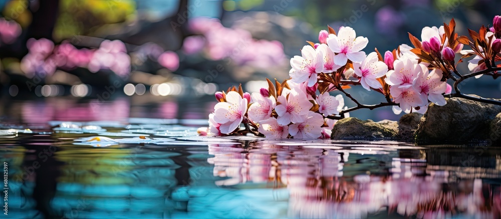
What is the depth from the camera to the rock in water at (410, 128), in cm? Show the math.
Opposite edges: (413, 112), (404, 140)
Actual size across the view ~ 19.9 cm
Size in the image = sqrt((413 - 404)**2 + (140 - 112)**2) = 29 px
Focal length ~ 610 px
Distance = focal length * actual size / size in the image = 610 * 19.9 / 29 = 418.6 cm
